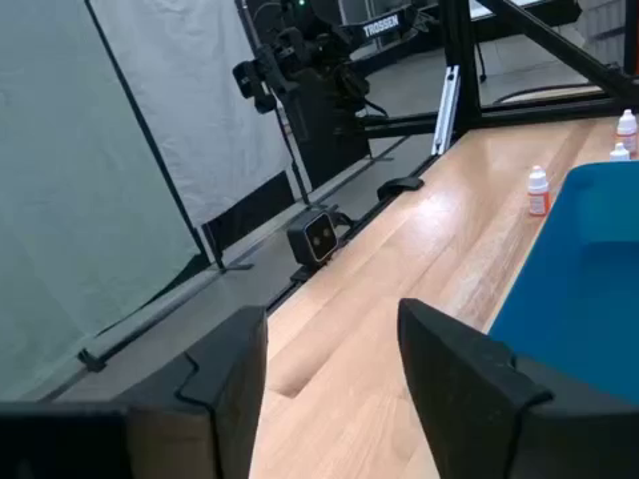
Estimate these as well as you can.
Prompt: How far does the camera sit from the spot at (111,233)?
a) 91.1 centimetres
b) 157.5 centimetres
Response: b

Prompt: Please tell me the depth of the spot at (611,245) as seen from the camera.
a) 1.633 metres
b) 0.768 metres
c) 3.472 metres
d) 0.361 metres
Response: d

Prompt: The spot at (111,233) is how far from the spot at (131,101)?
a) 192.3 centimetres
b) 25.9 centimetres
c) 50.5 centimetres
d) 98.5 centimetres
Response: c

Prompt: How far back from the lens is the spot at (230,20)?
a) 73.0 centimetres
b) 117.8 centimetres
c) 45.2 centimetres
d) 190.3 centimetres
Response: d

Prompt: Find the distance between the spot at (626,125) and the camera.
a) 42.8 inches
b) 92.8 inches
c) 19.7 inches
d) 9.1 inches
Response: c

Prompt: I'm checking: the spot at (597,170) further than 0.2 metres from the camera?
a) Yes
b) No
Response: a

